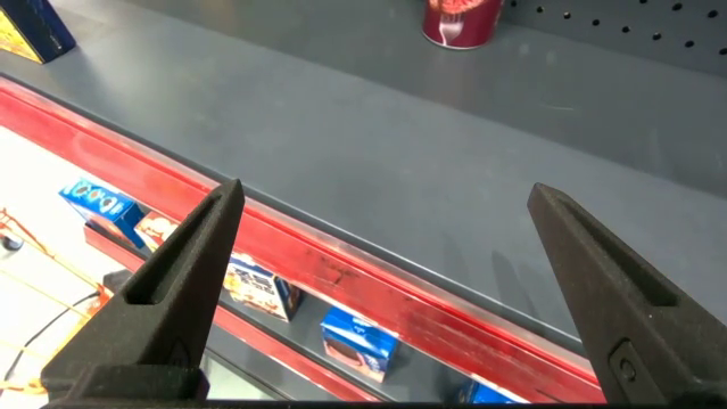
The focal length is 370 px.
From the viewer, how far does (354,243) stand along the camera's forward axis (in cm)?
24.8

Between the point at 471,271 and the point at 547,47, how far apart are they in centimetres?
28.6

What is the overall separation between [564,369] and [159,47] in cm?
43.0

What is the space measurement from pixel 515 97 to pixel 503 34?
0.10m

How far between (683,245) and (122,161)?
1.393ft

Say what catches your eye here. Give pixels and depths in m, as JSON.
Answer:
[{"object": "grey shelf board", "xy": [456, 148], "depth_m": 0.296}, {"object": "red shelf lip", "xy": [340, 268], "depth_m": 0.245}]

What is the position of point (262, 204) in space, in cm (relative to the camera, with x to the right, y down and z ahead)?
(-7.2, 0.0, 26.4)

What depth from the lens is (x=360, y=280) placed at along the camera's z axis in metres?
0.24

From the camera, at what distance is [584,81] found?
35.6cm

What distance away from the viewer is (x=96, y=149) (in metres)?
0.31

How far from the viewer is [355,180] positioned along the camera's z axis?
0.27 m

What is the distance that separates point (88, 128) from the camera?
303 mm

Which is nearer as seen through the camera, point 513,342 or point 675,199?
point 513,342

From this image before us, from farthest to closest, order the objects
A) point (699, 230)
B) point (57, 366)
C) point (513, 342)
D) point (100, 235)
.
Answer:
point (100, 235)
point (699, 230)
point (513, 342)
point (57, 366)

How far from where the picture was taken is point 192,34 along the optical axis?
37.8 cm

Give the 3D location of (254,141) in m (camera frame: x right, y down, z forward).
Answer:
(-0.086, -0.049, 0.292)

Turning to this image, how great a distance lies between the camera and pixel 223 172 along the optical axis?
27.3cm

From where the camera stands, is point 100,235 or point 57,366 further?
point 100,235
